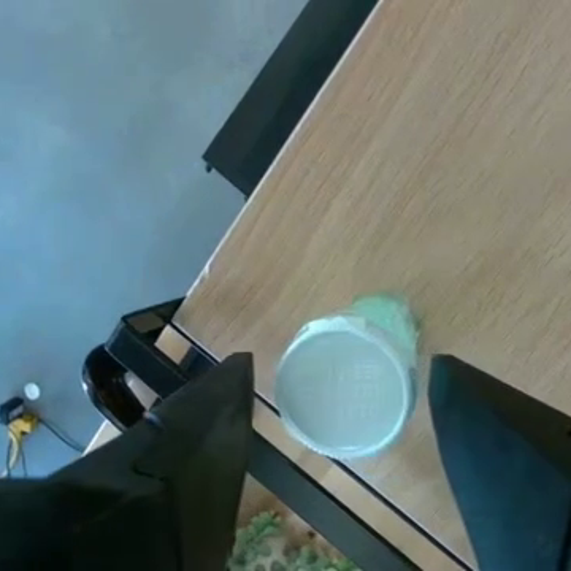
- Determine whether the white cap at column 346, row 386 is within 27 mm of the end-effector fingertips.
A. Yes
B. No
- A
